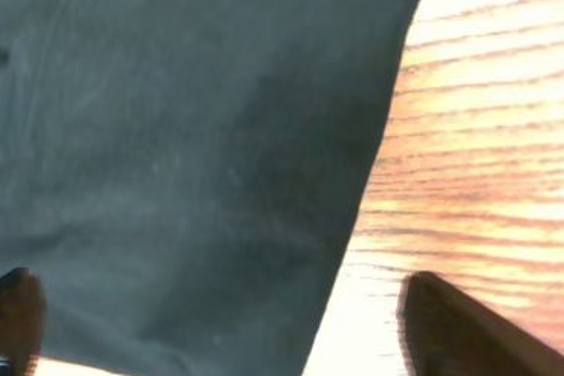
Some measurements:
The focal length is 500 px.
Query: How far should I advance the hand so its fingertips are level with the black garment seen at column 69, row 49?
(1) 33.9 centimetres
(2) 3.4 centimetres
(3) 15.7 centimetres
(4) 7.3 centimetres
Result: 3
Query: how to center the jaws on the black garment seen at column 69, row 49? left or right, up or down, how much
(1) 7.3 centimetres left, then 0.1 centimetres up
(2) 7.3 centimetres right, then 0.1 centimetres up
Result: 1
